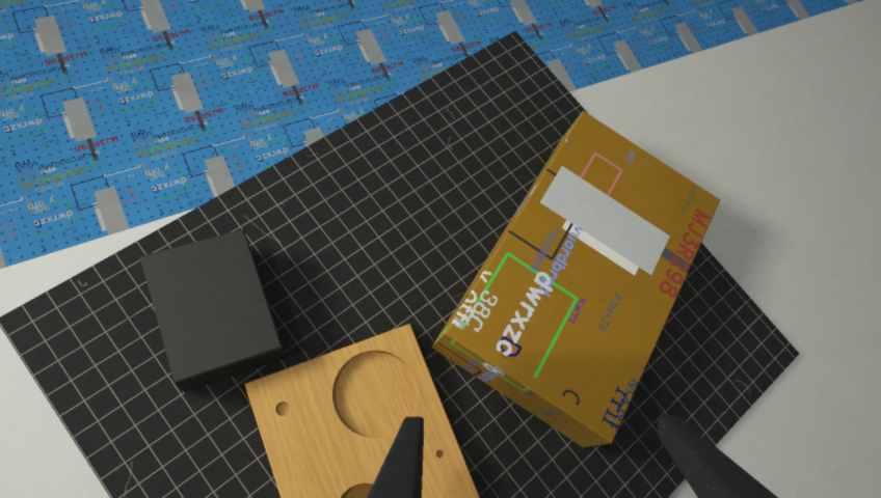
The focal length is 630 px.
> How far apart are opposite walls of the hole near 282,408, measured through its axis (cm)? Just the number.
0.7
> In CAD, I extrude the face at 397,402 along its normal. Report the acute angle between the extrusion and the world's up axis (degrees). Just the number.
0
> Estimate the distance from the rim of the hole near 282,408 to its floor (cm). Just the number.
0.3
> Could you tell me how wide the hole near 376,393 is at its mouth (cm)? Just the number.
4.5
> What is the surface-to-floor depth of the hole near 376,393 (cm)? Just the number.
0.6
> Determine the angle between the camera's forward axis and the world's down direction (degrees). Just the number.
24
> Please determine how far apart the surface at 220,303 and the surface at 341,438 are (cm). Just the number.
9.0
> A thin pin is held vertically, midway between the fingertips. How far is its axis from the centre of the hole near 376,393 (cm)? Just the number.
3.7
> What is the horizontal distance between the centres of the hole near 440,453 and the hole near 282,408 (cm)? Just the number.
8.3
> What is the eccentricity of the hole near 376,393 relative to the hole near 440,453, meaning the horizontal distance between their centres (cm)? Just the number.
4.5
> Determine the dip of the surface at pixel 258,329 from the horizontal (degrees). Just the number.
0
